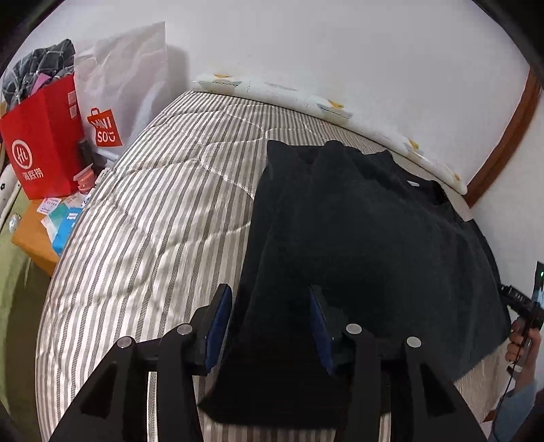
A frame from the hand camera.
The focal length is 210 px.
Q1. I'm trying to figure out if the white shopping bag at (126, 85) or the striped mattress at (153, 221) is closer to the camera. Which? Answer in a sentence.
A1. The striped mattress is closest.

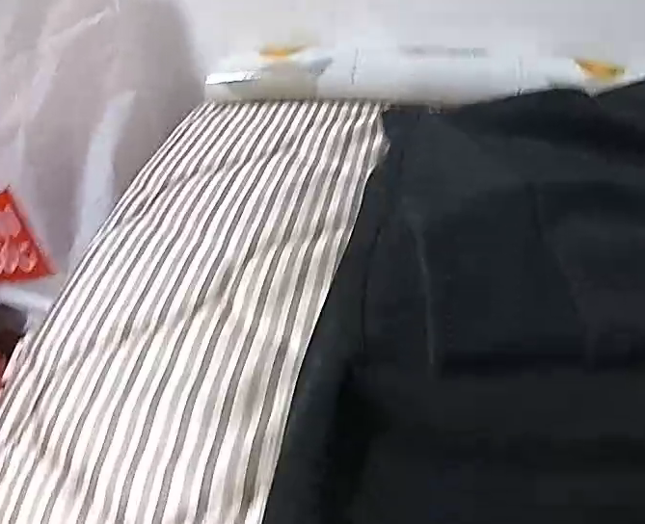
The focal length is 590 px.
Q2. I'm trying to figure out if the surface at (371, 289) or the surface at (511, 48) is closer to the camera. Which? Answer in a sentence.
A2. The surface at (371, 289) is closest.

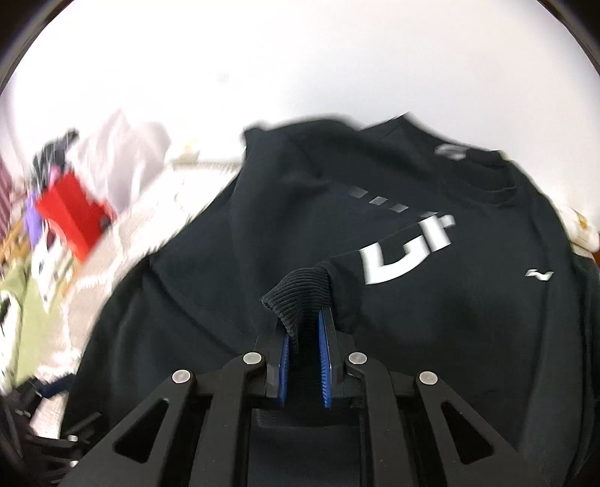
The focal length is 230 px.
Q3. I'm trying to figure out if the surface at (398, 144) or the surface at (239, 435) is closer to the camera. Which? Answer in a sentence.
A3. The surface at (239, 435) is closest.

